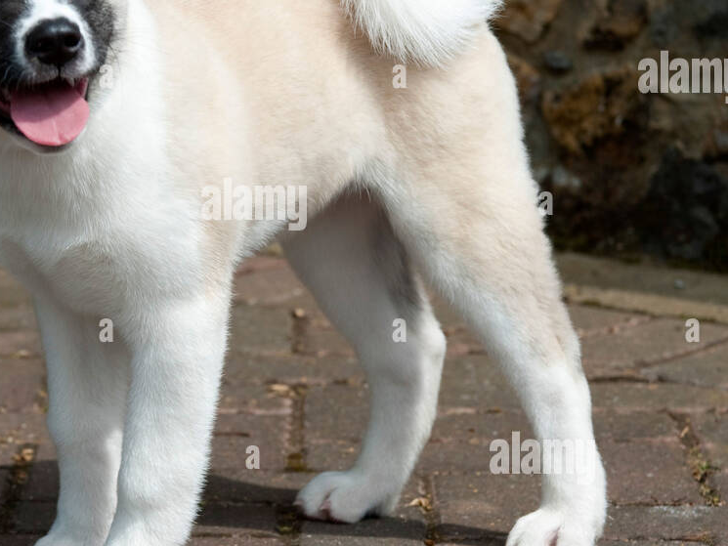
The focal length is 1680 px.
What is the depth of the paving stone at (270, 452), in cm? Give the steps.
Endpoints: (212, 447), (285, 447)
Physical size ≈ 18.2 cm
Size in pixels = 285 − 212 = 73 px
Distance from the camera = focal length × physical size / size in pixels = 1680 × 18.2 / 73 = 418.8 cm
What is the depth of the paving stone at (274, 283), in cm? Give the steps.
Endpoints: (233, 294), (307, 294)
Physical size ≈ 23.7 cm
Size in pixels = 307 − 233 = 74 px
Distance from the camera = focal length × physical size / size in pixels = 1680 × 23.7 / 74 = 538.1 cm
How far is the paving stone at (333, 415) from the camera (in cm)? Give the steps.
Endpoints: (305, 410), (368, 410)
Physical size ≈ 16.5 cm
Size in pixels = 368 − 305 = 63 px
Distance from the camera = focal length × physical size / size in pixels = 1680 × 16.5 / 63 = 440.0 cm
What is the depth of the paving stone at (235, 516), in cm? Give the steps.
Endpoints: (197, 518), (276, 519)
Physical size ≈ 17.9 cm
Size in pixels = √((276 − 197)² + (519 − 518)²) = 79 px
Distance from the camera = focal length × physical size / size in pixels = 1680 × 17.9 / 79 = 380.7 cm
